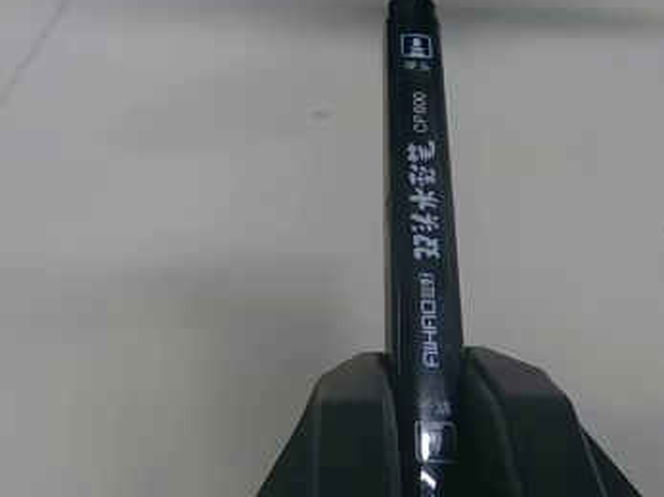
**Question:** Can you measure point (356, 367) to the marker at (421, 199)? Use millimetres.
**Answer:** 27

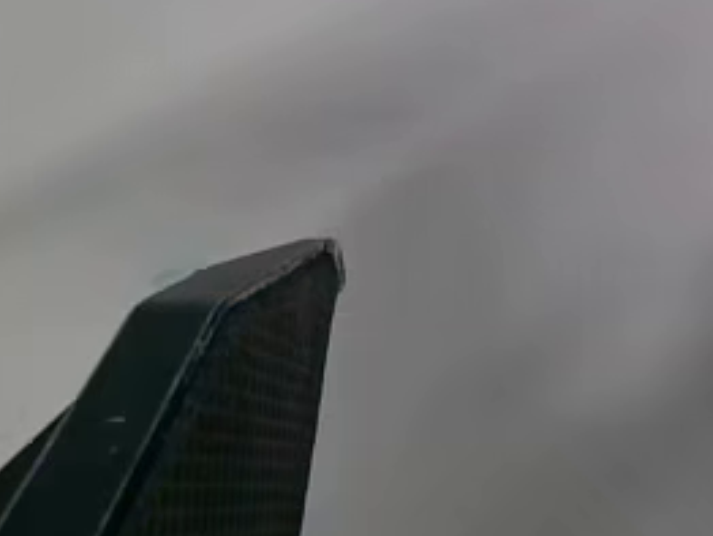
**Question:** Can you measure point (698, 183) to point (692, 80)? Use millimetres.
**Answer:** 25

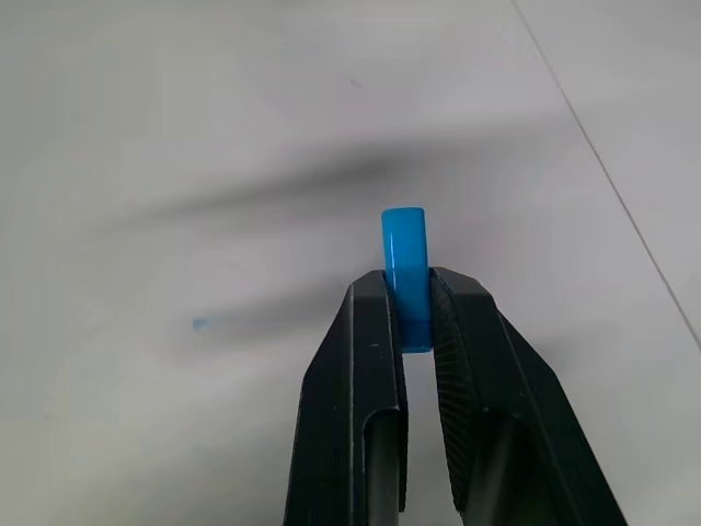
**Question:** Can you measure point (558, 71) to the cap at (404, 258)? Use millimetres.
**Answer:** 193

